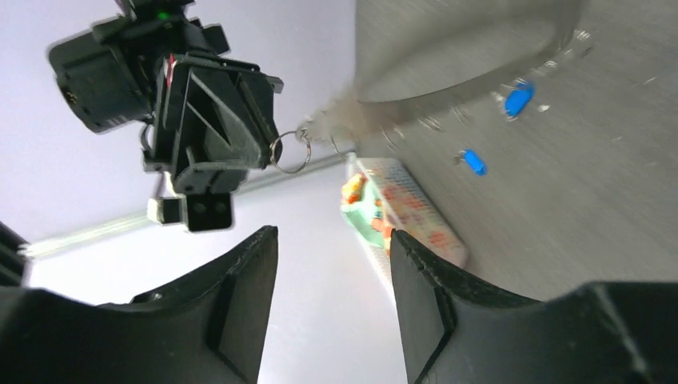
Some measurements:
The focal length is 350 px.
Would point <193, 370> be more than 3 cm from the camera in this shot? yep
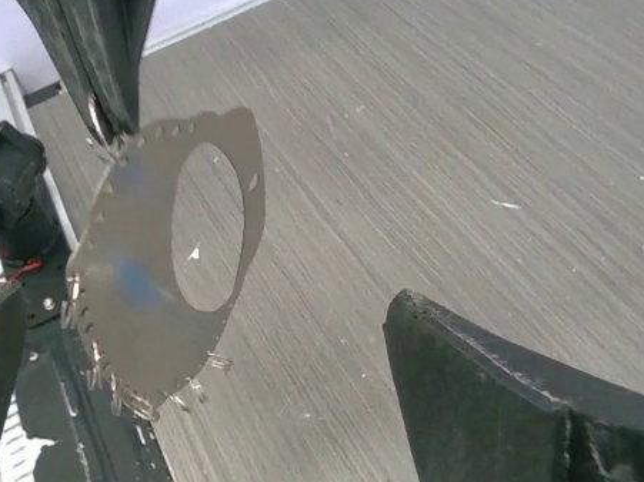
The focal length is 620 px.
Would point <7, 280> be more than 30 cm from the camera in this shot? yep
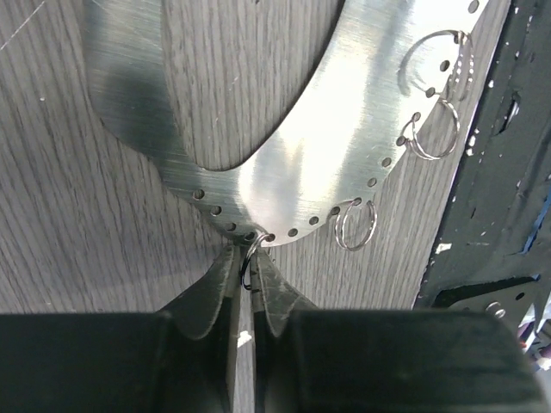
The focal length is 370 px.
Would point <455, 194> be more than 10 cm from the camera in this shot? yep
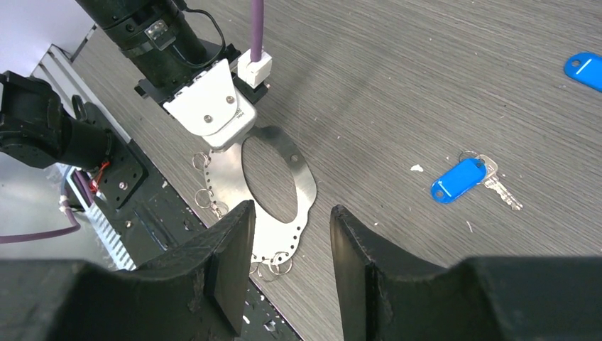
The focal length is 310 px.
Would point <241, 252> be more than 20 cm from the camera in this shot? nope
